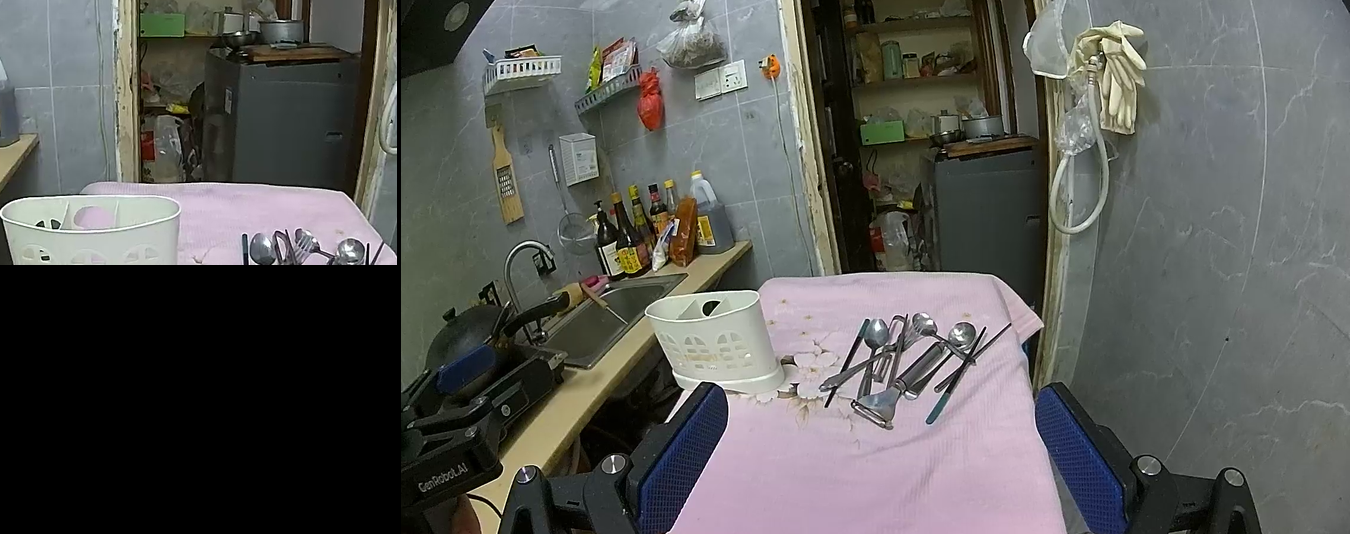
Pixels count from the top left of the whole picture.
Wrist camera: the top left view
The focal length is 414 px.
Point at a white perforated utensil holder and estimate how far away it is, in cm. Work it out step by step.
Position in the image: (96, 257)
Endpoints: (10, 253), (177, 253)
Apparent span = 177 − 10 = 167 px
Real span ≈ 17.5 cm
Depth = focal length × real span / apparent span = 414 × 17.5 / 167 = 43.4 cm
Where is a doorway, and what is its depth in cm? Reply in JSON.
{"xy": [240, 13], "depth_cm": 215.2}
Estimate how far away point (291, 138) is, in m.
1.44
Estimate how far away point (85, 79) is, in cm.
97.6
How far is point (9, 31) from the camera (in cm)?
91.2
